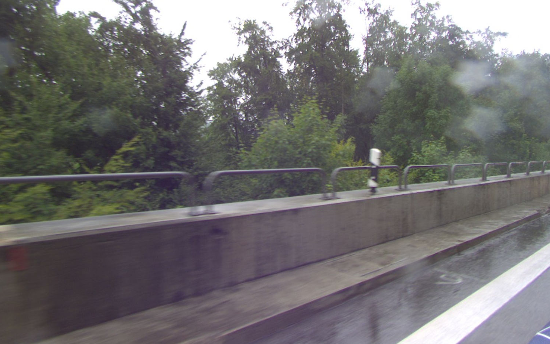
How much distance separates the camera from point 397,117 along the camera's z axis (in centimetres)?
2529

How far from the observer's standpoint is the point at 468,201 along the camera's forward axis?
796 centimetres

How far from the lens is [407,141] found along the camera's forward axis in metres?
23.6

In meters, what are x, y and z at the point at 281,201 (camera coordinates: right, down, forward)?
(0.27, 1.20, 15.91)

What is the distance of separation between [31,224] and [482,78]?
173ft

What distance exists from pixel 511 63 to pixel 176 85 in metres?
65.9

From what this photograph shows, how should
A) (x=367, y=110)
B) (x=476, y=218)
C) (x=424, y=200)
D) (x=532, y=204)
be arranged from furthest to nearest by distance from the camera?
(x=367, y=110)
(x=532, y=204)
(x=476, y=218)
(x=424, y=200)

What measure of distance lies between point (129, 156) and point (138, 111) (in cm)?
259

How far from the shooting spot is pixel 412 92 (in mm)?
25517

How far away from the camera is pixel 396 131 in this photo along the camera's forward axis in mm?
25758

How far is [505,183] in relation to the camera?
9.66 metres

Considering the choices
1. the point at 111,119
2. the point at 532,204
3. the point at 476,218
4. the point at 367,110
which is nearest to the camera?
the point at 476,218

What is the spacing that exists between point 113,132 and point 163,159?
258 centimetres

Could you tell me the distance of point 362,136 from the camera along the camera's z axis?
3663 cm

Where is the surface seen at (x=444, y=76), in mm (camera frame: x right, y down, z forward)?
(11306, -6203, 25002)

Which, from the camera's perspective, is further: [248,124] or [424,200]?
[248,124]

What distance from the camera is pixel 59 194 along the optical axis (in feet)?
41.8

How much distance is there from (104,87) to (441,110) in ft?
70.3

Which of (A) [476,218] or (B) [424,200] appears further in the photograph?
(A) [476,218]

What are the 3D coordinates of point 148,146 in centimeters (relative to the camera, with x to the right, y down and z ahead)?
(-541, -103, 1529)

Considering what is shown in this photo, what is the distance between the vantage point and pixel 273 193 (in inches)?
569

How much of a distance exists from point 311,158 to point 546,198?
807 centimetres

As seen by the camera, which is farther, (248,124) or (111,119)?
(248,124)
